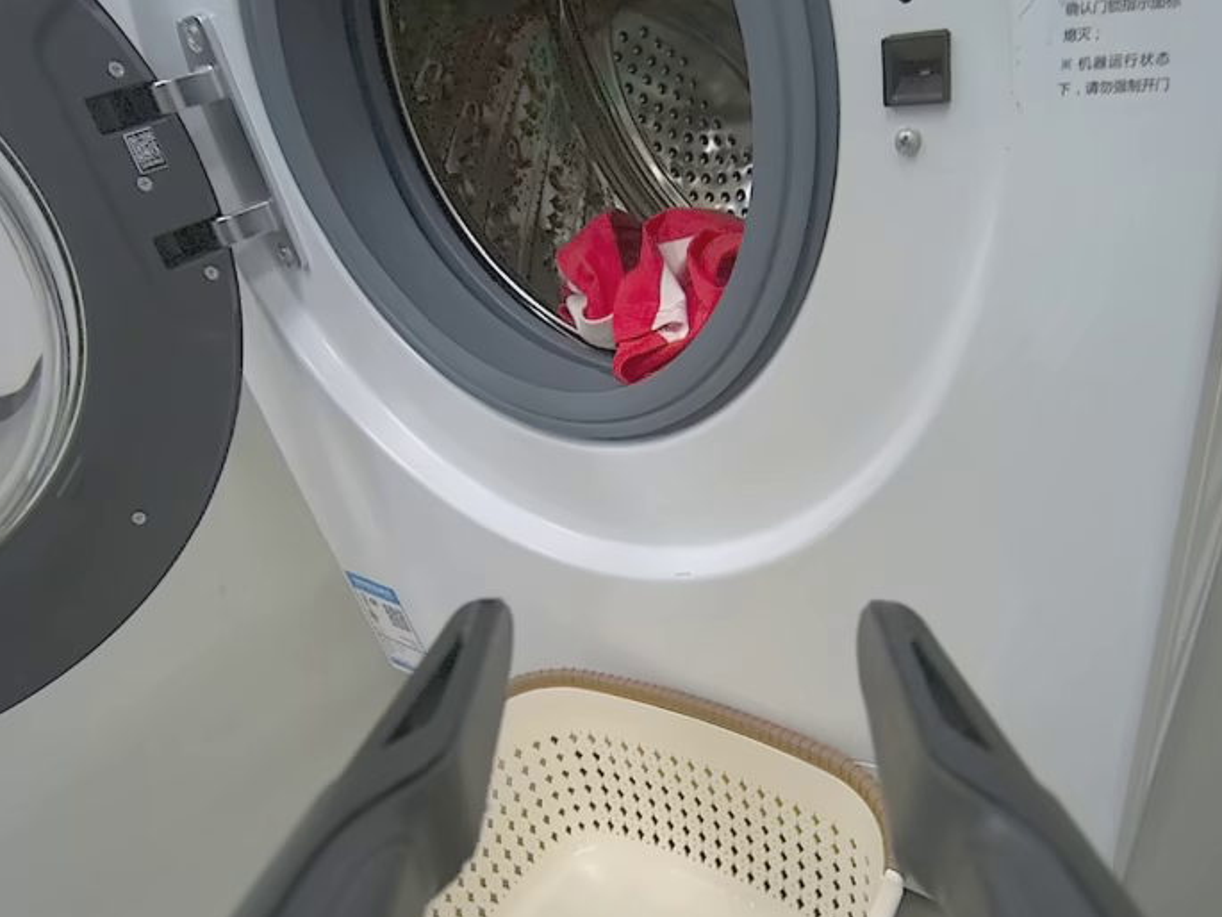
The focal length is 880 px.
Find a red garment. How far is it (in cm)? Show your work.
Pixel: (644, 273)
Edges: (582, 334), (717, 213)
Apparent size = sqrt((717 - 582)^2 + (334 - 213)^2) = 181 px
Real size ≈ 9.7 cm
Depth = focal length * real size / apparent size = 880 * 9.7 / 181 = 47.2 cm
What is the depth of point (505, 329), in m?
0.486
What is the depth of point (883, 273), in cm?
30.0
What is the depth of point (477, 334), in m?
0.476
